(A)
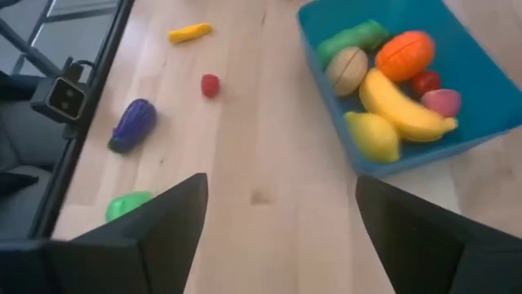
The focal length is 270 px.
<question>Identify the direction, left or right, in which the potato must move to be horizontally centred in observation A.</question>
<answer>Left</answer>
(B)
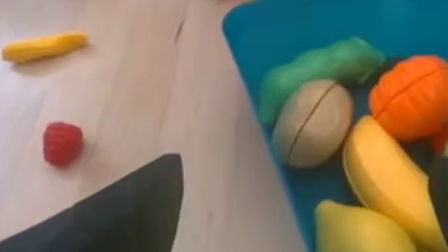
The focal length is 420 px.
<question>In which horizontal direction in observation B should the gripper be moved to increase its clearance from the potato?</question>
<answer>Left</answer>
